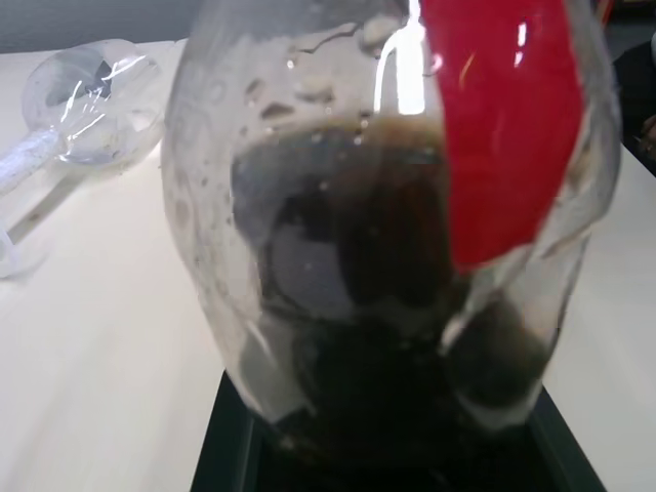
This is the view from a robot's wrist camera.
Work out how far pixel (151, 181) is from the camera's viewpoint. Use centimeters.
Pixel (151, 181) sits about 26cm away.
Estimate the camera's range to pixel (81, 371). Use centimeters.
The camera is 15cm from pixel (81, 371).
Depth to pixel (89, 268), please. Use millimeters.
200mm, roughly.
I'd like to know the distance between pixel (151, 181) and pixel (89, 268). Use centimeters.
Just about 8cm.
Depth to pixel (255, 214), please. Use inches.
Close to 5in.
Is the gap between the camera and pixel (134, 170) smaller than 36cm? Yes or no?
yes
